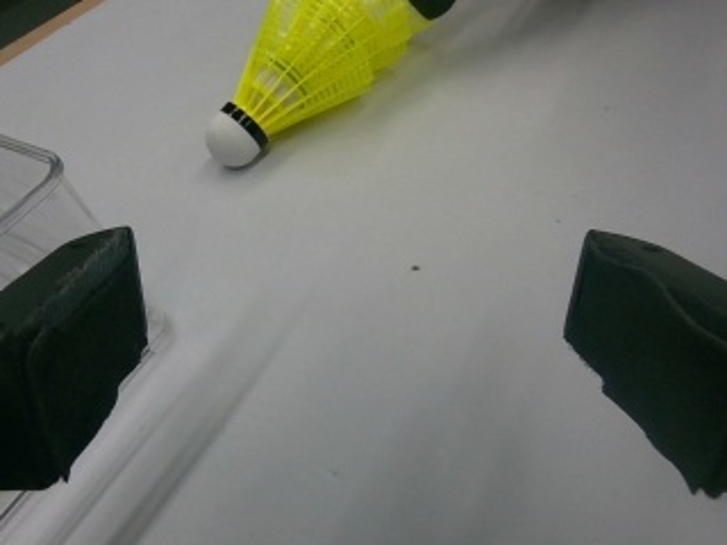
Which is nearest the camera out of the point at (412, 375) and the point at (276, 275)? The point at (412, 375).
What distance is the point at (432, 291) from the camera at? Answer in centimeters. 17.9 centimeters.
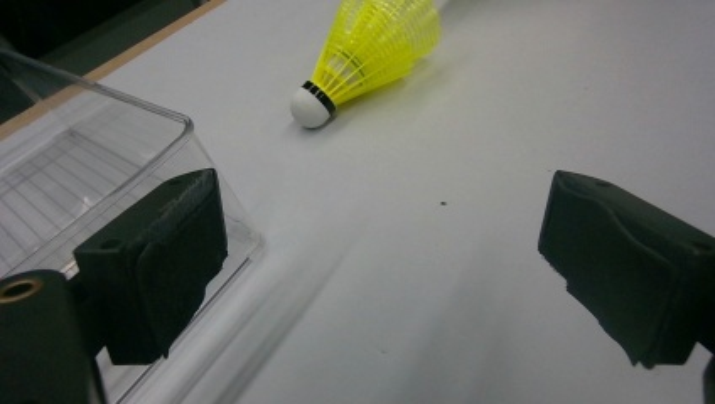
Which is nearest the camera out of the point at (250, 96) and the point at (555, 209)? The point at (555, 209).
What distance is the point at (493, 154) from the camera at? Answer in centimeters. 20.1 centimeters.
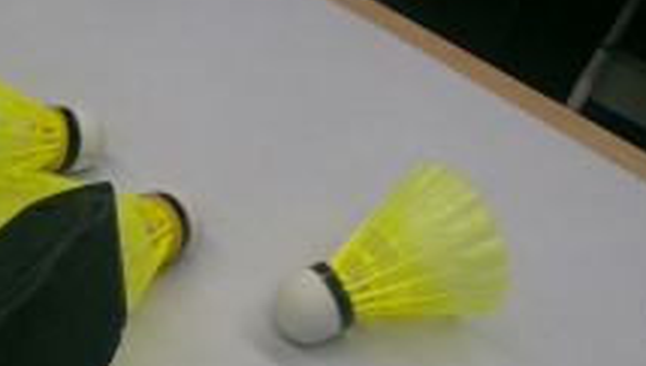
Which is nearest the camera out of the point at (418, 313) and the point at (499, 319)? The point at (418, 313).
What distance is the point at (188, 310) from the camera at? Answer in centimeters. 23.9 centimeters.
